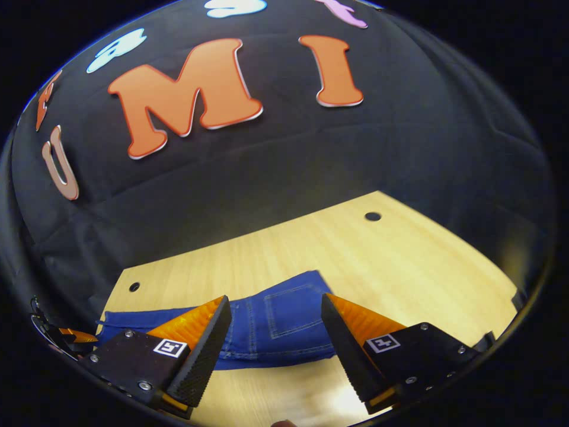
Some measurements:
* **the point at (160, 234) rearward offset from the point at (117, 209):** 9.6 cm
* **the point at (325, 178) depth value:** 55.8 cm
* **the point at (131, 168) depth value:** 34.6 cm
